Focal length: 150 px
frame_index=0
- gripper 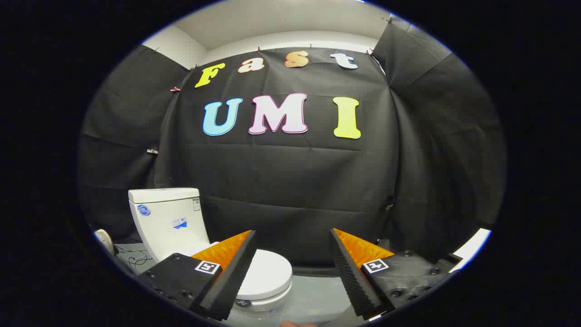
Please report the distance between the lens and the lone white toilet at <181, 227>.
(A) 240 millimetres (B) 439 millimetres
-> (B)
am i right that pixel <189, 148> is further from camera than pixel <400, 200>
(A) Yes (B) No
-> (A)
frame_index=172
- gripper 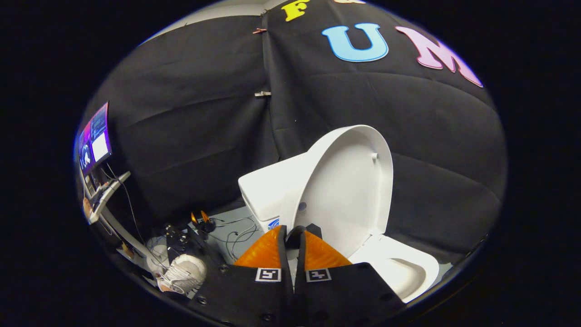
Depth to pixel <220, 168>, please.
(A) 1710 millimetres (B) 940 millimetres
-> (B)
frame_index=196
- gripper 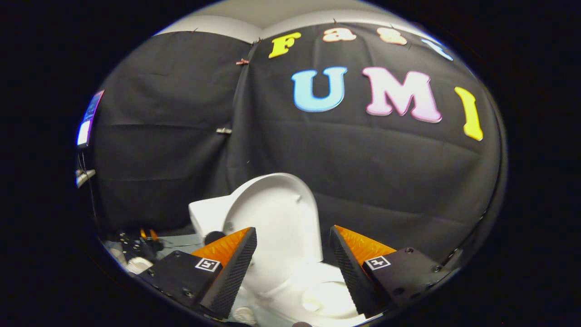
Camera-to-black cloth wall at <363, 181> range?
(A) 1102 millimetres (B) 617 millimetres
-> (B)
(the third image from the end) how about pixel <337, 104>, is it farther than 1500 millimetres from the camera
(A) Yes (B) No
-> (B)
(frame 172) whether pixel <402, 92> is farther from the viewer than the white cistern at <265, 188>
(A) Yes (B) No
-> (A)
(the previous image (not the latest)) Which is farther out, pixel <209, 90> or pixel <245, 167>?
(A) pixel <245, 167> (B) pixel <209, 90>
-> (A)
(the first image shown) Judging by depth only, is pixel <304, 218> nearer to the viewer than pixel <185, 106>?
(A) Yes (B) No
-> (A)
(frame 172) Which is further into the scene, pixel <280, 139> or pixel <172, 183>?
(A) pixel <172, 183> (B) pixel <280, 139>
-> (B)
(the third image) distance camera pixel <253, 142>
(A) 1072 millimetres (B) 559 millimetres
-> (A)
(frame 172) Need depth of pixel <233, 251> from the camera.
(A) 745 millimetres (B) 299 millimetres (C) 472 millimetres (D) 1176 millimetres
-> (A)
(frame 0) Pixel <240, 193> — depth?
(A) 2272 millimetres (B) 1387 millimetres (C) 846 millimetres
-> (C)
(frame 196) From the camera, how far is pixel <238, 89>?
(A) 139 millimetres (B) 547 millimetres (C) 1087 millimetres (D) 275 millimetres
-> (C)
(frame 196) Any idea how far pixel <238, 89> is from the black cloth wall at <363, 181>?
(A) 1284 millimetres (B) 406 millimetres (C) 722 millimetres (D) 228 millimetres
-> (A)
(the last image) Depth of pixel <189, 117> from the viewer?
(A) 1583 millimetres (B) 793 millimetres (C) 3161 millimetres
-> (B)
